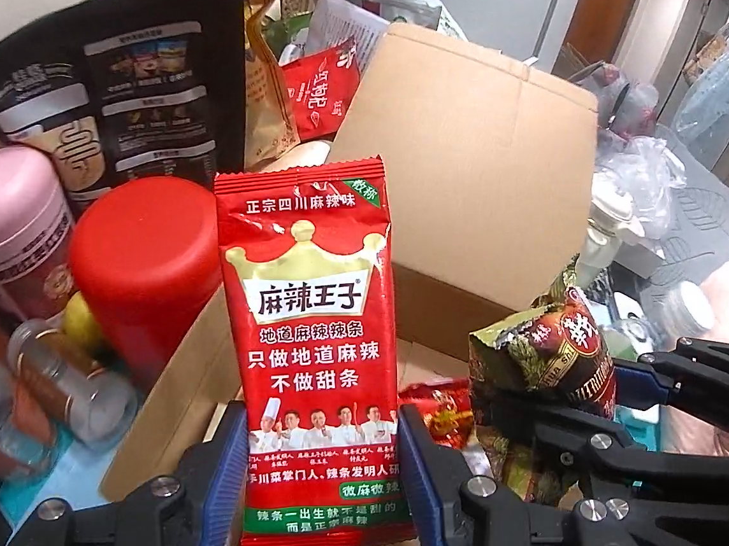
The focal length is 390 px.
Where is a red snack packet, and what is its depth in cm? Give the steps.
Location: (304, 236)
Opposite edges: (240, 365), (395, 353)
Span in pixels = sqrt((395 - 240)**2 + (365 - 353)**2) = 155 px
Actual span ~ 4.7 cm
Depth = focal length * actual span / span in pixels = 390 * 4.7 / 155 = 11.8 cm
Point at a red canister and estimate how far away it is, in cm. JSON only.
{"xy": [144, 262], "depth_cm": 18.8}
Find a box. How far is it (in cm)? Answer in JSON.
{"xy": [466, 127], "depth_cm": 28.8}
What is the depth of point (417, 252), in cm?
28.2
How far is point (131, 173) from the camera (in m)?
0.279
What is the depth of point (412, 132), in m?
0.292
